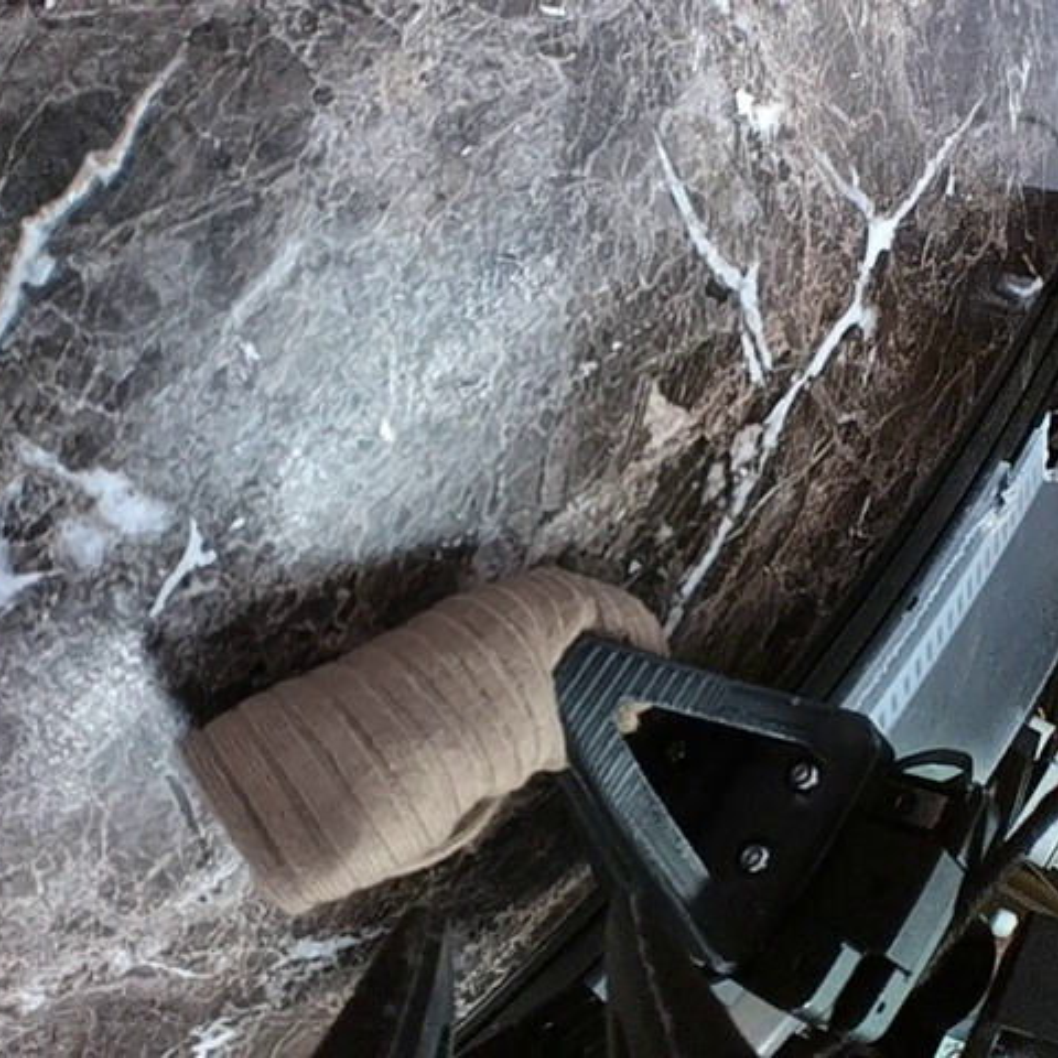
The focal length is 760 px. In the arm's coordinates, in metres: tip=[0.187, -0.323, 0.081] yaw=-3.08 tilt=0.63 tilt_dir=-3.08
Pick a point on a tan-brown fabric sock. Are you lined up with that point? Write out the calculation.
Tan-brown fabric sock: at (362, 770)
Where the gripper would land, going straight down: (405, 796)
Offset right in the image ≈ -0.006 m
Offset up in the image ≈ 0.005 m
Image right, in the arm's axes = (cos(yaw), sin(yaw)) = (cos(-3.08), sin(-3.08)) = (-0.998, -0.062)
Image up, in the arm's axes = (-sin(yaw), cos(yaw)) = (0.062, -0.998)
Move = offset right × image right + offset up × image up = -0.006 × (-0.998, -0.062) + 0.005 × (0.062, -0.998) = (0.006, -0.005) m
Goal = tip + move = (0.187, -0.323) + (0.006, -0.005) = (0.193, -0.328) m
Length of the move = √(0.006² + (-0.005)²) = 0.008 m
Lined up (within 0.02 m)? 0.008 < 0.02, so yes
